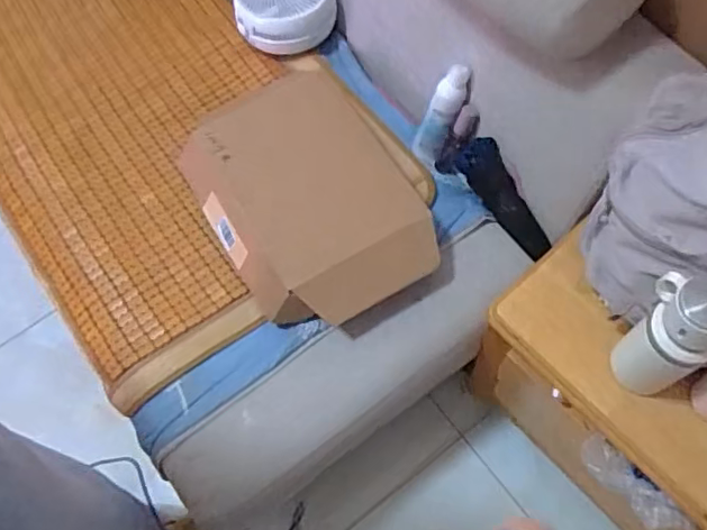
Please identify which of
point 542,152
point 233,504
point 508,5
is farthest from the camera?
point 542,152

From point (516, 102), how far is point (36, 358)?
1.22 meters

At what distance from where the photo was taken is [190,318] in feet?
3.43

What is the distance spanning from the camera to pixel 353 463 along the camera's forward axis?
1355mm

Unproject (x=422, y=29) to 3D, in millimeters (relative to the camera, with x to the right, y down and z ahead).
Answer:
(121, -415, 1102)

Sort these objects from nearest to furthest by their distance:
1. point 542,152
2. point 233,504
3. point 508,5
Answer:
point 508,5 < point 233,504 < point 542,152

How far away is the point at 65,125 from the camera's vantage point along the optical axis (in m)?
1.26

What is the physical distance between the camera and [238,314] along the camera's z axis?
3.401 ft

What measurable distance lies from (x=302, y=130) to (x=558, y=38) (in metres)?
0.47

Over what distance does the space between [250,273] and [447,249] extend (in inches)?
13.21

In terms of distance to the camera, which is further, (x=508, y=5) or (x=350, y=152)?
(x=350, y=152)

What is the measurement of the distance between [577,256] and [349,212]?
0.37 meters

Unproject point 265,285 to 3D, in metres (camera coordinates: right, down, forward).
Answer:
(-0.143, 0.034, 1.034)

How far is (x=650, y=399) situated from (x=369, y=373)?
1.345 feet

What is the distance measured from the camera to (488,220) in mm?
1076

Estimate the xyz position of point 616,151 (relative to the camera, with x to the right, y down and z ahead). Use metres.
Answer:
(0.330, -0.143, 0.776)

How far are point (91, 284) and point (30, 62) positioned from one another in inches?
23.37

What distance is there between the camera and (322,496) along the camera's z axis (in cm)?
133.5

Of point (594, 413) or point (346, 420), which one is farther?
point (346, 420)

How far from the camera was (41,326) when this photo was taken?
1.55 metres

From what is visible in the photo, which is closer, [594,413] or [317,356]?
[594,413]

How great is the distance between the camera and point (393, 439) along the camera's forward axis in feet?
4.44

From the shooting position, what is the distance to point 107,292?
3.562 feet
